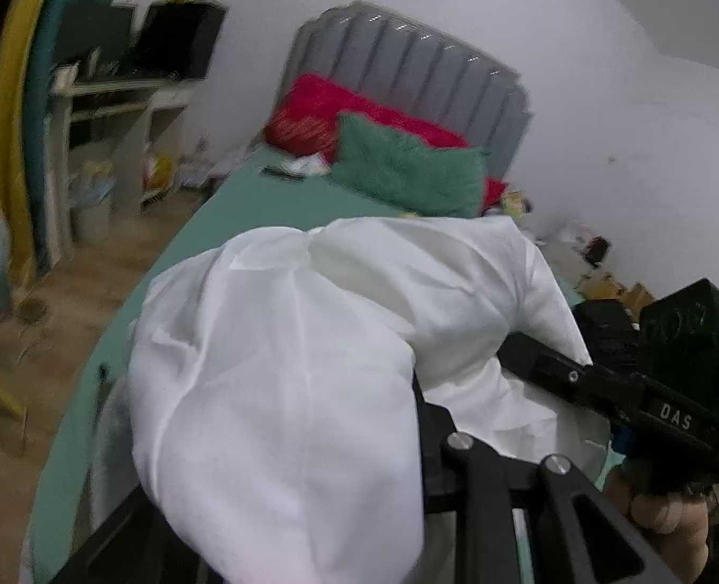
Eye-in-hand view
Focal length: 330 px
the grey padded headboard at (417, 70) distance from viewpoint:
1.6 metres
point (379, 29) camera depth:
1.4 metres
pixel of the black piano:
Not visible
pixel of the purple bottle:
Not in the image
which nearer the bed at (279, 207) or point (596, 223):
The bed at (279, 207)
distance the green pillow at (406, 171) to point (131, 147):
1.3 metres
